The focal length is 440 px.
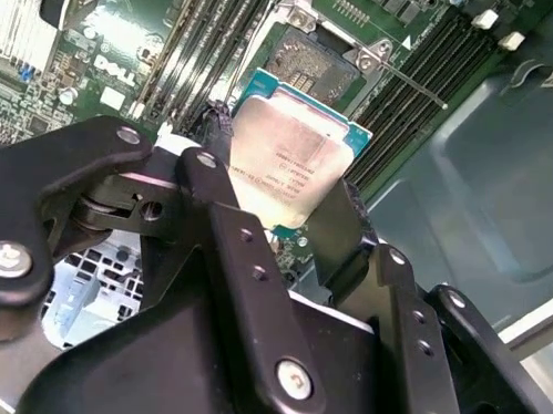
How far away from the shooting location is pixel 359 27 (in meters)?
0.249

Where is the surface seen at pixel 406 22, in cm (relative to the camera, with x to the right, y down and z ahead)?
(7.1, -10.2, 24.4)

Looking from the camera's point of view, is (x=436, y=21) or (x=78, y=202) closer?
(x=78, y=202)

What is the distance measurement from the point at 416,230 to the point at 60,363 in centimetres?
23.4

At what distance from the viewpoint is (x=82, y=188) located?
0.091 m

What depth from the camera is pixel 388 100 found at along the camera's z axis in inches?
10.71

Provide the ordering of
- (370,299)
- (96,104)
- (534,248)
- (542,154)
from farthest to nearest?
(96,104), (542,154), (534,248), (370,299)

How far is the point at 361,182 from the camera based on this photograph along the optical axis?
0.307 metres

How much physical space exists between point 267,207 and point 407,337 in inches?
3.26

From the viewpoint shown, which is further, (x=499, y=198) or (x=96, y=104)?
(x=96, y=104)

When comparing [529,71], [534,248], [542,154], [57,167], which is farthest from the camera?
[529,71]

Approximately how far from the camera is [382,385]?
8.2cm

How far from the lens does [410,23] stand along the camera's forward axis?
9.80 inches

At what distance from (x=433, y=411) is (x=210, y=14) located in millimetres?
227

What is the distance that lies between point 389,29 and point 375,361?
8.35 inches

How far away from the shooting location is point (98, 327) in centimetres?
27.7

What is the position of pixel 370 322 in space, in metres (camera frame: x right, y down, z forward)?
(0.022, 0.027, 0.104)

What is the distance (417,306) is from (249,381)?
5.4cm

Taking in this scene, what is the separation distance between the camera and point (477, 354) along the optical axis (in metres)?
0.106

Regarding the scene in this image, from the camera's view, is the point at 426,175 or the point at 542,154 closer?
the point at 542,154

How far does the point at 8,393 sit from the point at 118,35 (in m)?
0.237

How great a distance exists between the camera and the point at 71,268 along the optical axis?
33.0cm

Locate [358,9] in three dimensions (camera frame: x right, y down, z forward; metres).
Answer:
(0.045, -0.110, 0.244)
